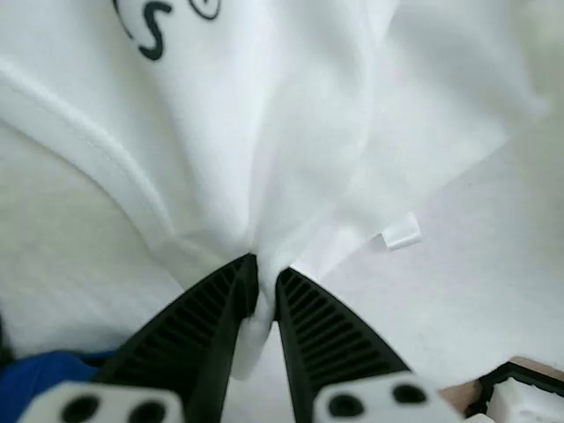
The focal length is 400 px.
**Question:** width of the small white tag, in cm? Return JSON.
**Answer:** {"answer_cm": 1.4}

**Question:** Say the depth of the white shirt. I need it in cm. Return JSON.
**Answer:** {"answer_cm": 14.3}

